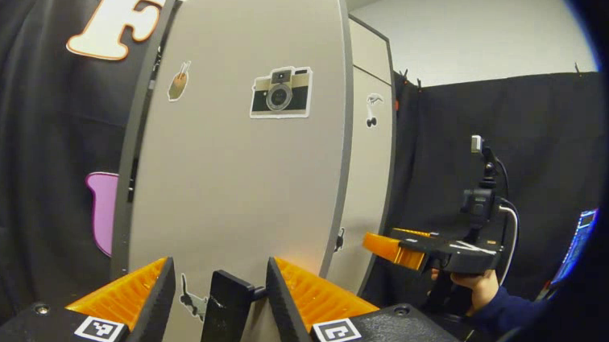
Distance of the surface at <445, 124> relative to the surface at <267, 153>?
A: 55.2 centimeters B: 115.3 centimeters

B

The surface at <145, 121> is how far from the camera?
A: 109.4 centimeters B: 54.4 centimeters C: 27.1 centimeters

C

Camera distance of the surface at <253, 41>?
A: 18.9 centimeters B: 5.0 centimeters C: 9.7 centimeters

A

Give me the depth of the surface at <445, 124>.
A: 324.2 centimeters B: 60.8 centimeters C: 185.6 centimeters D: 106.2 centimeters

D

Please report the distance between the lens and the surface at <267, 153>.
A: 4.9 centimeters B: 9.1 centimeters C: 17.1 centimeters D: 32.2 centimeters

C

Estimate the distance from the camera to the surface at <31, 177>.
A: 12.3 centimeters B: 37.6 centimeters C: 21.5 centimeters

B

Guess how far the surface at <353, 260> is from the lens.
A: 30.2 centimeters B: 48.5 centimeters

B

